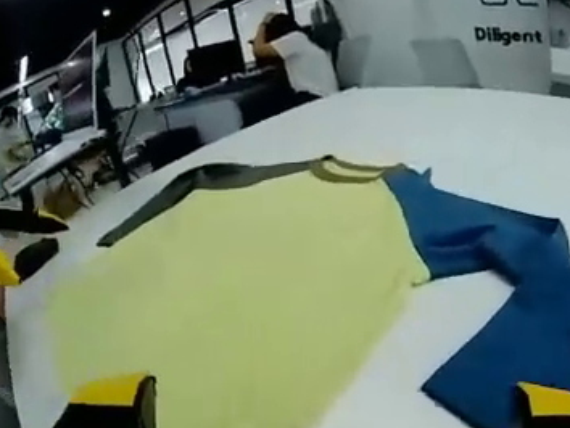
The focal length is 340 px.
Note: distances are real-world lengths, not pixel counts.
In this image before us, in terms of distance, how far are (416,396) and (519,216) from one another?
207 mm

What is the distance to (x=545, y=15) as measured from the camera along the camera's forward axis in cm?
117.5

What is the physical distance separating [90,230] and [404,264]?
1.661 feet

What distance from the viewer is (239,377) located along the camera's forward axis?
7.88 inches

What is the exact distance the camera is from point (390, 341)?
198 mm

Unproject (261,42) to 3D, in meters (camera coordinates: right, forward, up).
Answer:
(-0.172, 1.958, 1.085)

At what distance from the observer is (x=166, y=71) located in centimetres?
531.4

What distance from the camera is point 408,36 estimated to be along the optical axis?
6.788ft

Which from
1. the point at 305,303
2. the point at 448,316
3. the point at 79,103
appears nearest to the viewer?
the point at 448,316

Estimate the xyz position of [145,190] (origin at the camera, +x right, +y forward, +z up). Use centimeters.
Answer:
(-27.4, 62.7, 4.7)

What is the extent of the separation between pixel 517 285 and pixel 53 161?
81.4cm

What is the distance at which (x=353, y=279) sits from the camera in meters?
0.26

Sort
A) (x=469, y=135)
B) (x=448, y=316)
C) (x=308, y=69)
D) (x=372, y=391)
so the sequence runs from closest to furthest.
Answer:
(x=372, y=391) → (x=448, y=316) → (x=469, y=135) → (x=308, y=69)

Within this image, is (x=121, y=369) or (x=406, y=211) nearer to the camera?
(x=121, y=369)

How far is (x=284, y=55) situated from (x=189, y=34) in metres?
3.55

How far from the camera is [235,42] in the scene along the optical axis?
2857 mm

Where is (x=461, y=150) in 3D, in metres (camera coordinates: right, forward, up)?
(0.259, 0.451, 0.098)

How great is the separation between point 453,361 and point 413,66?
75.81 inches

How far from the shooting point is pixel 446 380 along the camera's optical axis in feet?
0.52

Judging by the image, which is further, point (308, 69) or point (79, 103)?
point (308, 69)

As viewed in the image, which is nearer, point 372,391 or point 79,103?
point 372,391

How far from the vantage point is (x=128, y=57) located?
568.5cm

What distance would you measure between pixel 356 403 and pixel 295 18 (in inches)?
156.06
